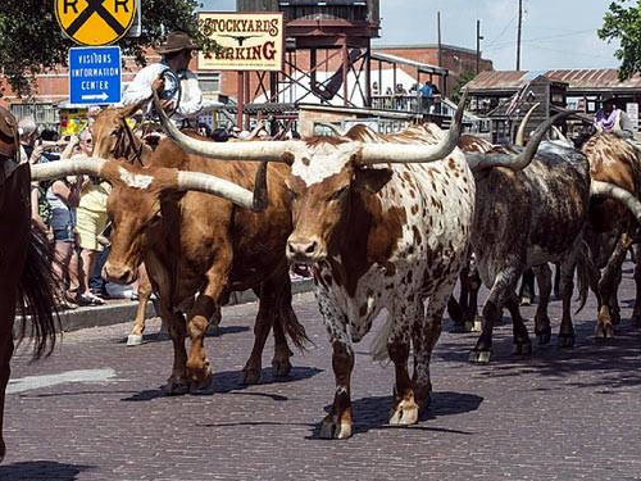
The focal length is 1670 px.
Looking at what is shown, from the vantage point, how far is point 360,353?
1422 centimetres

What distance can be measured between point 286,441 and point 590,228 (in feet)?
23.4

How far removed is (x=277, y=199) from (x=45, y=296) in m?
3.86

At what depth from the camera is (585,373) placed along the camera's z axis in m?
12.9

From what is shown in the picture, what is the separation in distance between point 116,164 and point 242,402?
6.06 feet

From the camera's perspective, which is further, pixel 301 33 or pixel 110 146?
pixel 301 33

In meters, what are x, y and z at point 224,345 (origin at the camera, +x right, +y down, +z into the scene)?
(-0.86, 0.95, 15.05)

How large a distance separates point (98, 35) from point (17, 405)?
24.9 feet

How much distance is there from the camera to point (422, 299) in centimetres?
1057

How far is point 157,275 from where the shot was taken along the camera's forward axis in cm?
1190

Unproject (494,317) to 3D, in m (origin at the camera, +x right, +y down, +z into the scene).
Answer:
(1.38, 0.61, 13.44)

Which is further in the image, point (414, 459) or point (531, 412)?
point (531, 412)

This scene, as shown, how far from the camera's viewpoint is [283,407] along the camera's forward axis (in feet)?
36.5

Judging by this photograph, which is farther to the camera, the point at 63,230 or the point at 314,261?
the point at 63,230

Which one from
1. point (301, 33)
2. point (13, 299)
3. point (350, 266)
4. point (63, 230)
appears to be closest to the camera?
point (13, 299)

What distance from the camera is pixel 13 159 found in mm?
8395

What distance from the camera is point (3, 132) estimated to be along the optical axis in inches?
325

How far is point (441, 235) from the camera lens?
10656 millimetres

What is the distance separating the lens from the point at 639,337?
1549 centimetres

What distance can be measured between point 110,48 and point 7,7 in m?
12.4

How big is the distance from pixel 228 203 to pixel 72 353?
3303 millimetres

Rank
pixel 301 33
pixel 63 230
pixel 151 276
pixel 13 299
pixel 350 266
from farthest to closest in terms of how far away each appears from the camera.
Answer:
pixel 301 33
pixel 63 230
pixel 151 276
pixel 350 266
pixel 13 299

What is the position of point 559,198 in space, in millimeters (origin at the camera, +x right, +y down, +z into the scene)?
(2060, -366, 14542)
